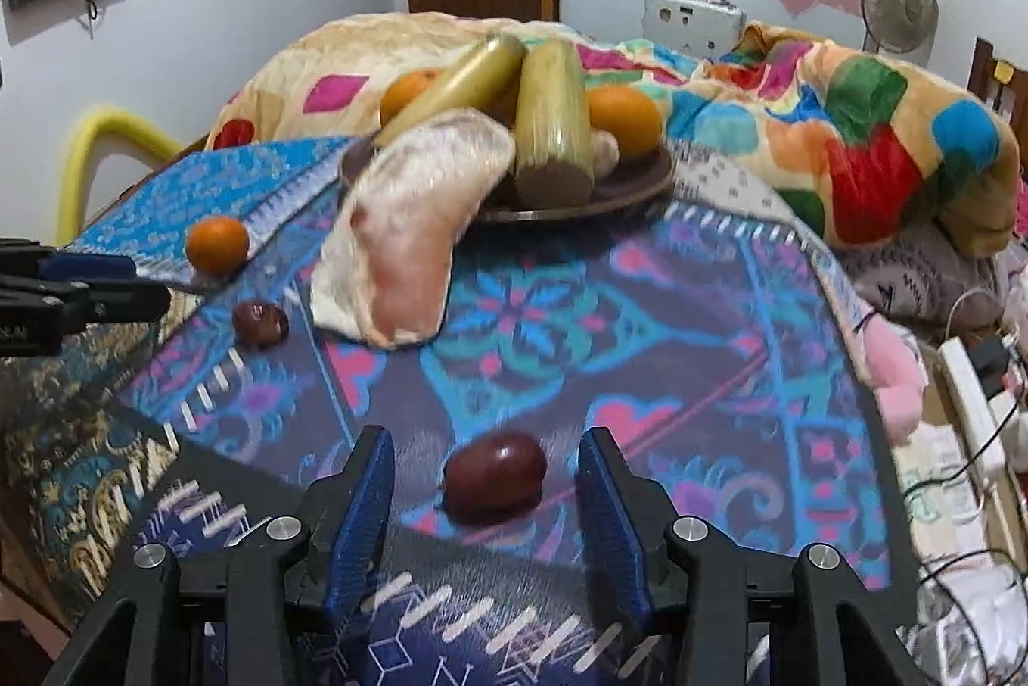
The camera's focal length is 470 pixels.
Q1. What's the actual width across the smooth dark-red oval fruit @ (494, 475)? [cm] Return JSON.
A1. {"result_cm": 2.5}

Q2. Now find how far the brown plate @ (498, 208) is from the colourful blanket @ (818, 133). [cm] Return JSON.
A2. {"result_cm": 51.0}

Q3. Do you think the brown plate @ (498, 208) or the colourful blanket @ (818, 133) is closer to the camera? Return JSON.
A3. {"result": "brown plate"}

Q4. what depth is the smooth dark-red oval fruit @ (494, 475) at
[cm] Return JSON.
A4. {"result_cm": 11.0}

